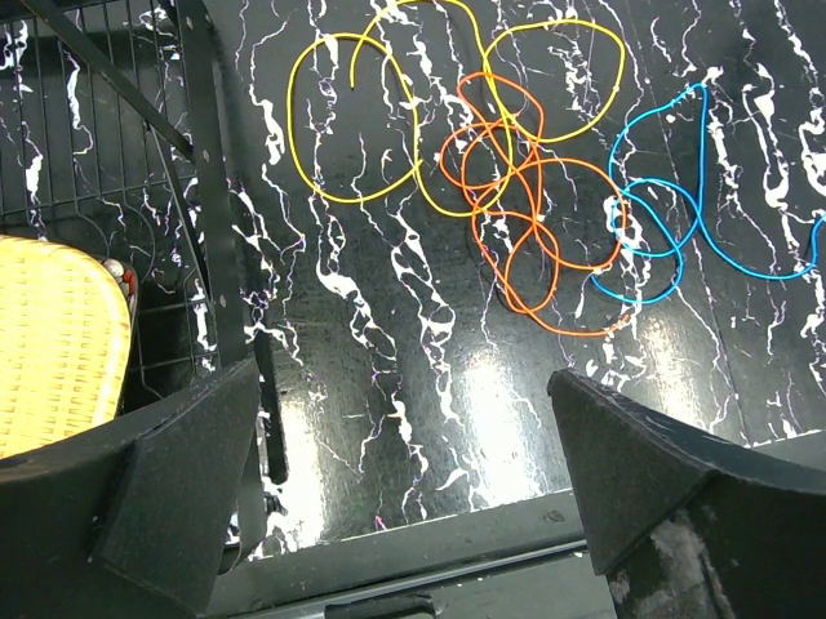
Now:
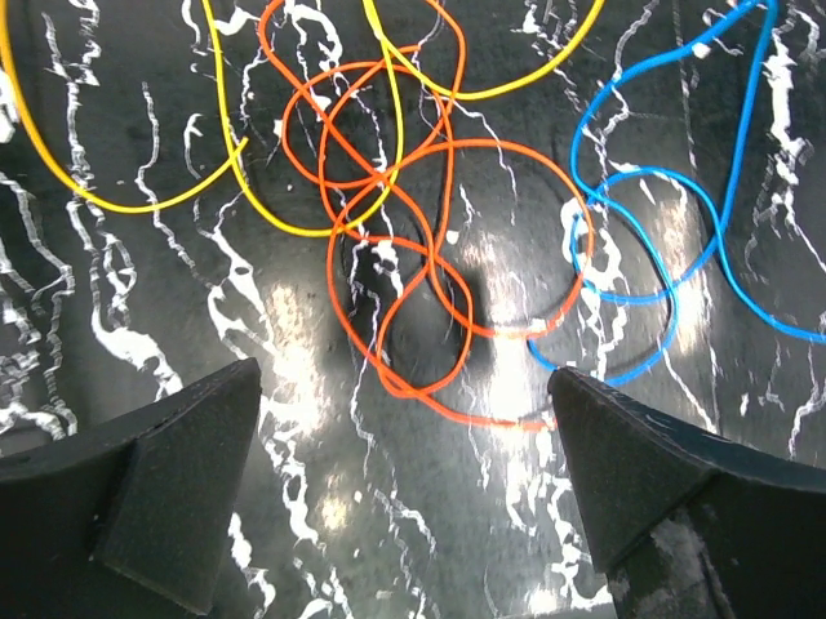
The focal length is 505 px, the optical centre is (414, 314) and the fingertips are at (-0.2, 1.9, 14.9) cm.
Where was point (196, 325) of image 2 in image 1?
[382, 271]
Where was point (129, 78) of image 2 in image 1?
[351, 130]
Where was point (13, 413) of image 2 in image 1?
[257, 329]
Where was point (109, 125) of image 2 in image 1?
[337, 155]
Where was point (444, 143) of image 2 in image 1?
[536, 161]
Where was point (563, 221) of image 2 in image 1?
[605, 209]
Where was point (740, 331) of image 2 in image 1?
[722, 275]
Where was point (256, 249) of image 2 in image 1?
[422, 224]
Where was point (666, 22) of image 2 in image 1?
[649, 104]
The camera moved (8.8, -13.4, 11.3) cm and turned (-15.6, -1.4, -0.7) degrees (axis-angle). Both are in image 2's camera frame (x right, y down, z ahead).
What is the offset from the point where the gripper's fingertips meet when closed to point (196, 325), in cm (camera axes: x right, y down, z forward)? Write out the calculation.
In image 1: (382, 271)
Lens distortion: small
With the camera's turn undone = (382, 271) rotated by (15.6, 1.4, 0.7) degrees = (394, 125)
Parallax in y = 125 − 325 = -200 px
Pixels from centre = 125 − 314 = -189 px
Depth = (focal length × move down − pixels from centre × move ahead) / parallax = (505 × (-13.4) − (-189) × 11.3) / (-200) = (-6767 − (-2135.7)) / (-200) = -4631.3 / (-200) = 23.2 cm
Right of the camera = (x − centre x) × depth / focal length = (196 − 414) × 23.2 / 505 = -10.0 cm
Down from the camera = (y − centre y) × depth / focal length = (325 − 314) × 23.2 / 505 = 0.5 cm
From the fingertips = (right, down, depth) − fingertips = (-10.0, 0.5, 23.2) − (-0.2, 1.9, 14.9) = (-9.8, -1.4, 8.3) cm
Between the fingers? no
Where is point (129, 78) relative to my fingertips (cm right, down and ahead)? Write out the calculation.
In image 1: (351, 130)
Lens distortion: small
With the camera's turn undone = (351, 130) rotated by (15.6, 1.4, 0.7) degrees = (358, -48)
Parallax in x = 358 − 129 = 229 px
Pixels from centre = 358 − 414 = -56 px
Depth = (focal length × move right − pixels from centre × move ahead) / parallax = (505 × 8.8 − (-56) × 11.3) / 229 = (4444 − (-632.8)) / 229 = 5076.8 / 229 = 22.2 cm
Right of the camera ≈ -12.8 cm
Down from the camera ≈ -10.5 cm
From the fingertips = (right, down, depth) − fingertips = (-12.8, -10.5, 22.2) − (-0.2, 1.9, 14.9) = (-12.6, -12.4, 7.3) cm
Between the fingers? no
